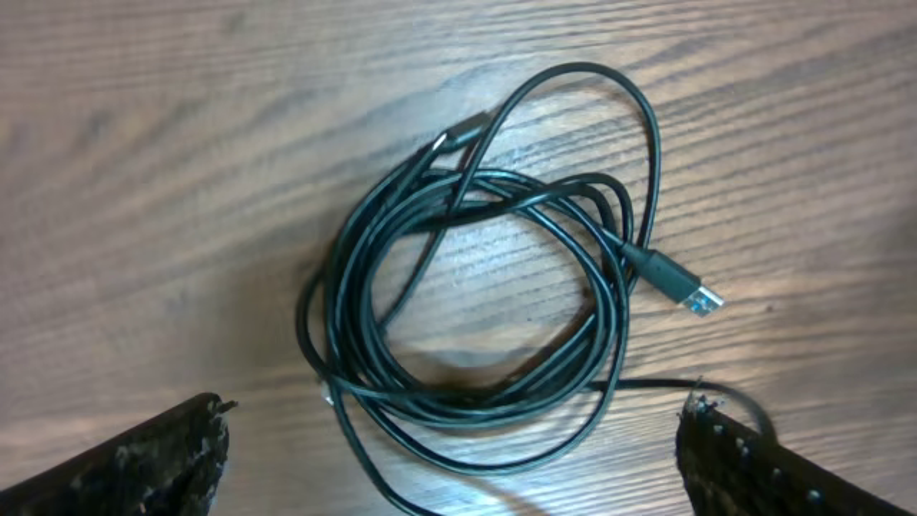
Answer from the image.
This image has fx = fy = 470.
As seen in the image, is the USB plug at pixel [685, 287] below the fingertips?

no

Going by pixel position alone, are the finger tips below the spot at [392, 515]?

no

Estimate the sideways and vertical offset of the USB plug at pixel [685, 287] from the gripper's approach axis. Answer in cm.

10.4 centimetres to the right, 3.3 centimetres down

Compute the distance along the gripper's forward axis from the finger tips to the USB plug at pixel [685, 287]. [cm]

11.5 centimetres

